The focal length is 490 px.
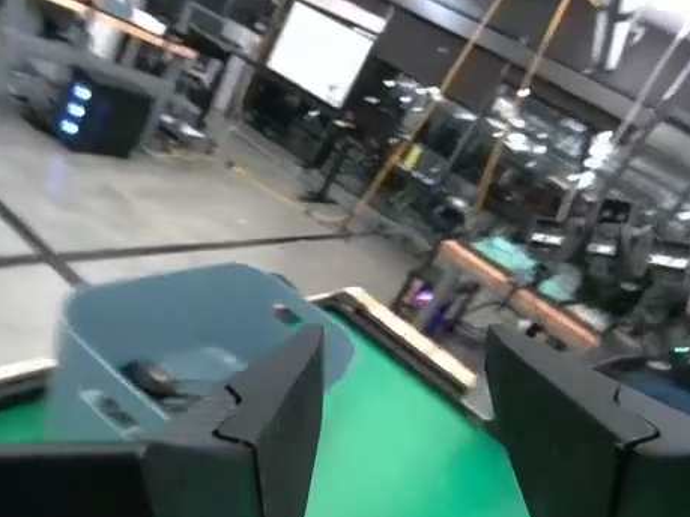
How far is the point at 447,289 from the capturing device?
214.0 cm

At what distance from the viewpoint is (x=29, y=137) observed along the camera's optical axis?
2.92m

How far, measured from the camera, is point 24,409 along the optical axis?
1.308 ft

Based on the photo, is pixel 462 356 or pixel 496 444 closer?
pixel 496 444

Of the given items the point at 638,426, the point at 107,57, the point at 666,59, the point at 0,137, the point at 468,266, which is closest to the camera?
the point at 638,426

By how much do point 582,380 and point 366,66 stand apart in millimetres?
5749

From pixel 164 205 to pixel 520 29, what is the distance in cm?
391.7

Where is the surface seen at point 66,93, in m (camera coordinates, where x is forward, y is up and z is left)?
(2.978, 0.993, 1.676)

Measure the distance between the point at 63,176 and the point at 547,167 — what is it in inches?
164.51

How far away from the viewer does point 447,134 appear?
490.2 centimetres

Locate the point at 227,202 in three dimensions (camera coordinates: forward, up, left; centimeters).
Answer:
(366.2, 41.9, 86.9)

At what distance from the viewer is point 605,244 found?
1.866ft

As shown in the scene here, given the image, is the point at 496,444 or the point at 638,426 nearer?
the point at 638,426

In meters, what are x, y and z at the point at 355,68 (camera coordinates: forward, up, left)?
(5.411, 2.112, -0.122)

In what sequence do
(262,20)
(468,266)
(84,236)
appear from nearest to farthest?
1. (468,266)
2. (84,236)
3. (262,20)

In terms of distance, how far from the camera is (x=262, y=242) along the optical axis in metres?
3.28

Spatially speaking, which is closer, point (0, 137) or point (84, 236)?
point (84, 236)

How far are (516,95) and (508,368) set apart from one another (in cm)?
534.6

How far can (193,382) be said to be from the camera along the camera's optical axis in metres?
0.52

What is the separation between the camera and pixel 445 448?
0.66 metres

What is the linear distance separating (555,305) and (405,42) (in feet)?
13.31

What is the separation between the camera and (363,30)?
5.36 m

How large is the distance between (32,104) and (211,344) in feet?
11.07
